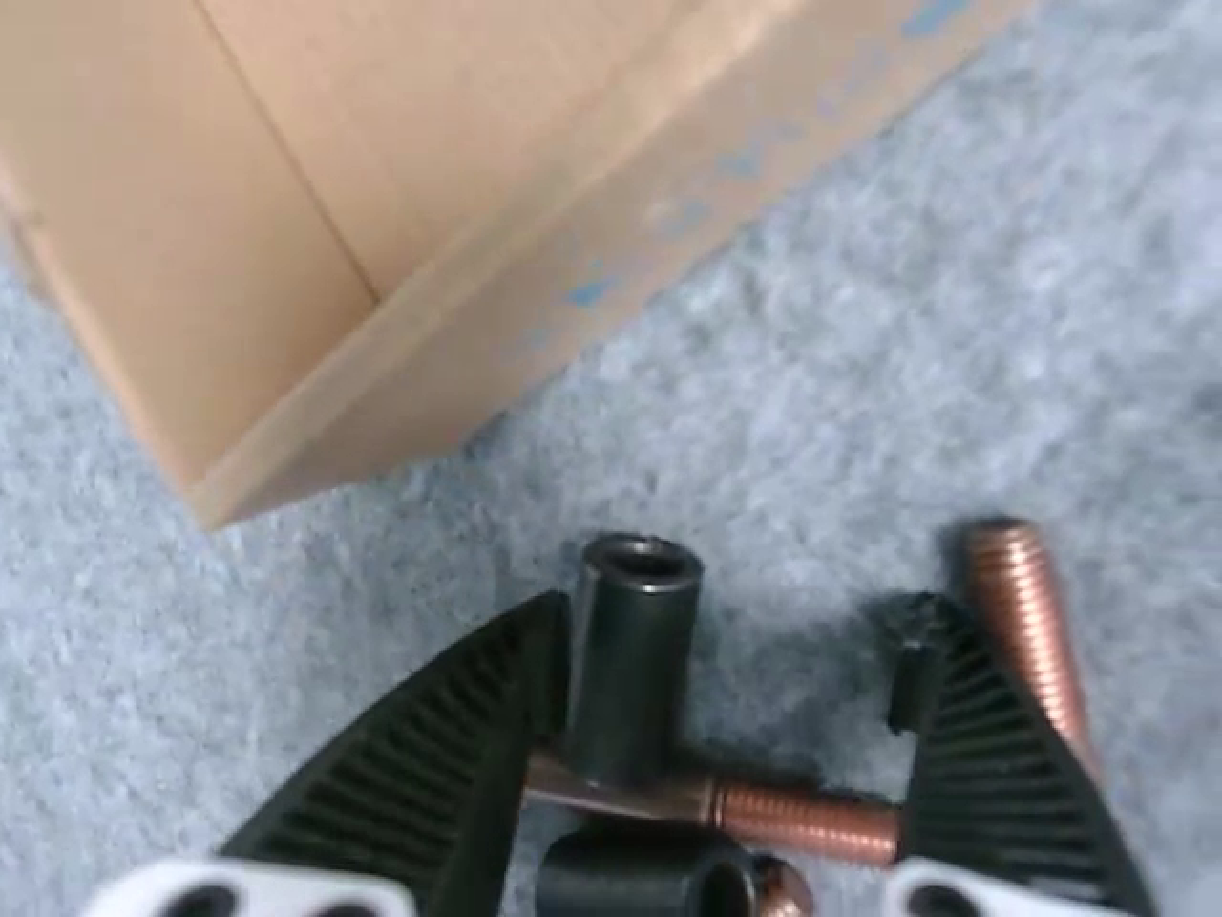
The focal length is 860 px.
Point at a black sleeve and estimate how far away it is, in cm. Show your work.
Position in the image: (631, 660)
Edge pixels: (609, 785), (645, 537)
Size in the image = sqrt((645 - 609)^2 + (785 - 537)^2) = 251 px
Real size ≈ 3.6 cm
Distance = focal length * real size / size in the image = 860 * 3.6 / 251 = 12.3 cm
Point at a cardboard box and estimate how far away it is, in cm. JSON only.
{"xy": [365, 230], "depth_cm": 13.4}
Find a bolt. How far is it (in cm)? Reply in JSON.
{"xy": [812, 820], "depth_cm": 12.2}
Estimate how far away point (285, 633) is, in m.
0.17
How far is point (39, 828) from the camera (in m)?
0.23
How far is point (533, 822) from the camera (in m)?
0.15
